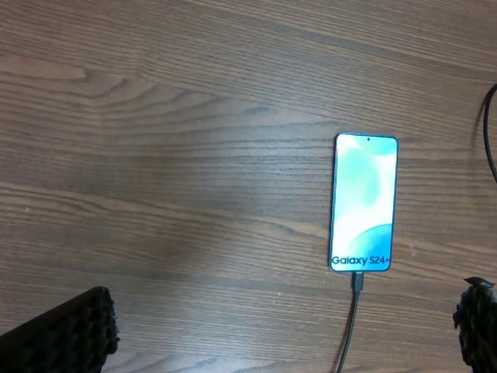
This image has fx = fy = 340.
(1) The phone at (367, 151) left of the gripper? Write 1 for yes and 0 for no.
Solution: 0
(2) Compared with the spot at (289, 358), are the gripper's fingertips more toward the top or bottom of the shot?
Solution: top
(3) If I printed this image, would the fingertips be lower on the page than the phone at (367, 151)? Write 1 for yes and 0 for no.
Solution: 1
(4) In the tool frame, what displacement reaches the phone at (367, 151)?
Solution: 0.101 m right, 0.059 m down, 0.289 m forward
